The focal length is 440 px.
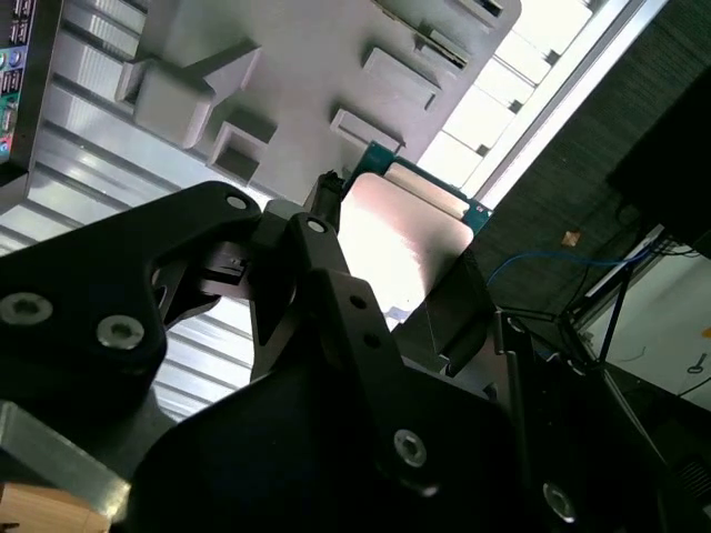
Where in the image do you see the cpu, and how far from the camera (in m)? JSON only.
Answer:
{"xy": [399, 228], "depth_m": 0.149}

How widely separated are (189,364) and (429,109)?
0.376m

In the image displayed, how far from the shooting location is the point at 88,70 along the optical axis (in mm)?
320

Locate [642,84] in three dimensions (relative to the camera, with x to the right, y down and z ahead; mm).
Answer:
(719, -444, 1083)

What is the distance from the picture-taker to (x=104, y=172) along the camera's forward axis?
1.204 feet

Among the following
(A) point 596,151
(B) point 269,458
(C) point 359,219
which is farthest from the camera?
(A) point 596,151

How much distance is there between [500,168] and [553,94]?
0.065 m

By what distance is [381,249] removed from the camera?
0.495 ft

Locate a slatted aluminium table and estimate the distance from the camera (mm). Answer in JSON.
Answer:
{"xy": [78, 133], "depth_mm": 347}

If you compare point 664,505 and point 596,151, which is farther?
point 596,151

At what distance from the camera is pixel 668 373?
4.827 ft

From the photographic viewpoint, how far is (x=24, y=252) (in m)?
0.070

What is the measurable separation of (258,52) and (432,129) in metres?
0.138

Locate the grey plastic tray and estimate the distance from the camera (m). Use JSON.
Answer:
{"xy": [279, 67], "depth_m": 0.314}

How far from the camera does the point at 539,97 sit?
12.88 inches

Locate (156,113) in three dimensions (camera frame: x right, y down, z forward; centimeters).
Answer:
(-8.8, -6.7, 19.5)

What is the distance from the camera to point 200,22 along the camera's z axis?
29.8 cm

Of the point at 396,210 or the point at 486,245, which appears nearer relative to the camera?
the point at 396,210

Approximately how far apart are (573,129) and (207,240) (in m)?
1.266

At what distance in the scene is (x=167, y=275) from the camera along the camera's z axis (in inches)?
3.53
